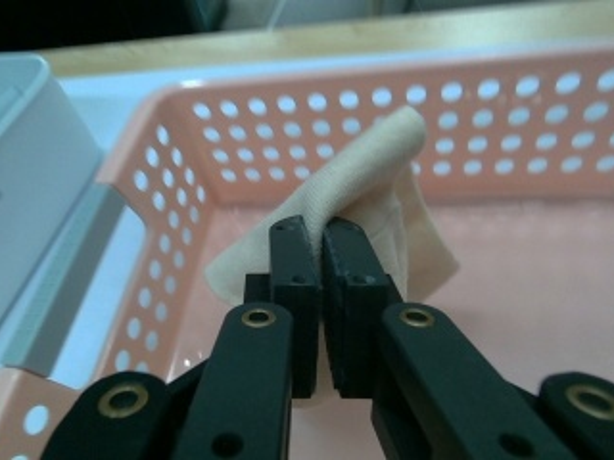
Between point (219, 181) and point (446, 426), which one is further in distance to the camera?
point (219, 181)

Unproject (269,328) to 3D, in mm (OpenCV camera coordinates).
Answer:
(-6, 16, 68)

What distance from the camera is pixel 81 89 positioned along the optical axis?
14.96 inches

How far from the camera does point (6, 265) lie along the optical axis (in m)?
0.235

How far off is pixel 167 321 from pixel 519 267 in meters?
0.173

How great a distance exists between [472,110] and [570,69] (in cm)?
3.8

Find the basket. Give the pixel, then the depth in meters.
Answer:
[497, 115], 0.195 meters

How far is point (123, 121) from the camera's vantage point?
337 mm

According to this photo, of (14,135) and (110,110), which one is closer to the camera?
(14,135)

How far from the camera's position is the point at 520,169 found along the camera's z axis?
216 millimetres

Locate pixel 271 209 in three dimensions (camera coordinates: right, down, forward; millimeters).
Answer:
(-22, -12, 252)

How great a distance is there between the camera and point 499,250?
0.214 metres

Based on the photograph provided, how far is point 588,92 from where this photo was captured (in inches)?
7.16

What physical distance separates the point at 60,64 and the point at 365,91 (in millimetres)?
417

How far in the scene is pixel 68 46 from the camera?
131.4cm

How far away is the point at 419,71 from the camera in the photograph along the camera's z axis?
183 millimetres

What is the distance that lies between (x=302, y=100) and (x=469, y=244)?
111mm
